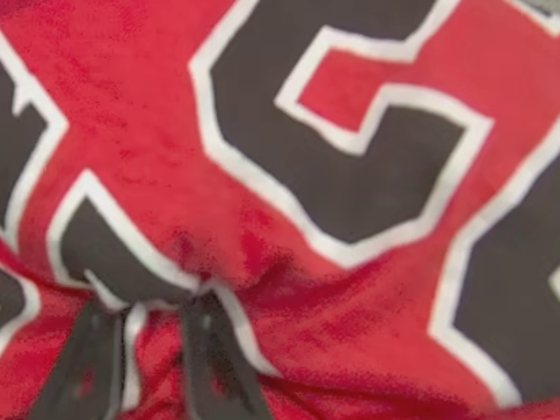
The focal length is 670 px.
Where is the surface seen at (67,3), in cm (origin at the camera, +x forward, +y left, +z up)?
(9.4, 3.0, 3.0)

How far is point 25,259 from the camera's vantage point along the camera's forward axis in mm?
88

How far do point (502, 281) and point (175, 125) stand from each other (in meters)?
0.047

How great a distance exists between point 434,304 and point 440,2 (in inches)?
1.75

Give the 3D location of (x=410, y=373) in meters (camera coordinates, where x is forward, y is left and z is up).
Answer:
(0.089, -0.016, -0.021)

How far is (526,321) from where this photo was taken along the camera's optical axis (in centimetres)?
9.1

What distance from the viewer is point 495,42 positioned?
10.5cm

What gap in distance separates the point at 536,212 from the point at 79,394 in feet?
0.209

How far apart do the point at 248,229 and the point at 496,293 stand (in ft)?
0.107

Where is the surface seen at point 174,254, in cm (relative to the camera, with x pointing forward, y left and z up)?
(8.7, 1.4, -0.6)

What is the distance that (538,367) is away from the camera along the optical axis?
9.0 centimetres

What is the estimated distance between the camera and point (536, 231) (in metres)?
0.095

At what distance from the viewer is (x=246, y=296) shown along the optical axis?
0.093 metres

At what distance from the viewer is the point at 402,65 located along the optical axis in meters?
0.100

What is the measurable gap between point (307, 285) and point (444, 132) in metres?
0.027

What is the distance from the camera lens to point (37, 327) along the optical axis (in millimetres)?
91

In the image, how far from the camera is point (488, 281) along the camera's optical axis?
92 millimetres
